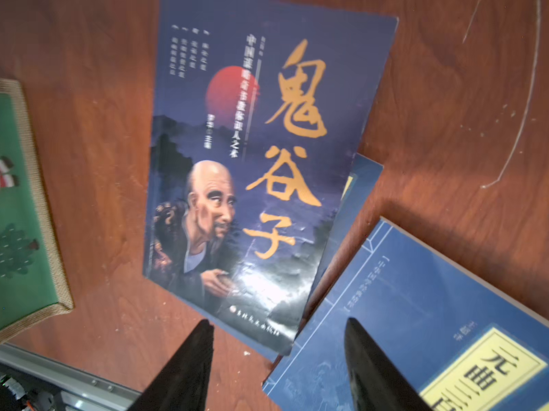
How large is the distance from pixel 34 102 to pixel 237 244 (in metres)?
0.24

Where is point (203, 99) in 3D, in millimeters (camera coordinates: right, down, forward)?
(-46, -64, 153)

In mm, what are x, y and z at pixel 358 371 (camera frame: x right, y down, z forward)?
(29, 54, 79)

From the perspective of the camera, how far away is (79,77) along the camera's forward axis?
202 millimetres

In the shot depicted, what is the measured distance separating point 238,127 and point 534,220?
0.615 feet

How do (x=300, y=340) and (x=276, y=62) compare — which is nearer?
(x=276, y=62)

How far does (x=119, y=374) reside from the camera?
311 millimetres

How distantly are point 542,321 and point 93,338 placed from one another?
17.36 inches

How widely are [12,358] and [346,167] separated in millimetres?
584

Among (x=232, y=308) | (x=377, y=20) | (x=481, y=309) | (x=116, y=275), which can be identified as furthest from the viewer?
(x=116, y=275)

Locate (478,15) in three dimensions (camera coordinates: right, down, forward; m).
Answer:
(0.107, -0.093, 0.116)

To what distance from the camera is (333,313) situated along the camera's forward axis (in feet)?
0.59

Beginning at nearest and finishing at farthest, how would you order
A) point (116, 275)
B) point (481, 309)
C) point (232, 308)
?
point (481, 309) < point (232, 308) < point (116, 275)

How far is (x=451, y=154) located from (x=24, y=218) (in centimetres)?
40.2

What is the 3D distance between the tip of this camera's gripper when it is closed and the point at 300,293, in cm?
8.0

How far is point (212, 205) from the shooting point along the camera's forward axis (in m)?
0.17

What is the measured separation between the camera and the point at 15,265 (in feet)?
0.86

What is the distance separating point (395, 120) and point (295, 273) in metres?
0.12

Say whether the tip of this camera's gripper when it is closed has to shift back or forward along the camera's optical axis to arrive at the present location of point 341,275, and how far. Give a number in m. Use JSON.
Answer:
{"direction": "forward", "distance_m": 0.075}

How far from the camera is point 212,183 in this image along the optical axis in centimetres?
16.6

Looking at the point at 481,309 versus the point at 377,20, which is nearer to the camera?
the point at 377,20

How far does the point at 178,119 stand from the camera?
163 millimetres

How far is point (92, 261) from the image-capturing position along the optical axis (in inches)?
10.43

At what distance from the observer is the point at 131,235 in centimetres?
23.4

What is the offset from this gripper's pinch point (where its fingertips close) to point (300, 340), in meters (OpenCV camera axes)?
(0.018, 0.057, 0.101)

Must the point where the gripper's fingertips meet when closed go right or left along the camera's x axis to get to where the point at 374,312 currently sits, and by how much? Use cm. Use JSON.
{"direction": "right", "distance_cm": 6.9}

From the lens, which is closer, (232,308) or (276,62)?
(276,62)
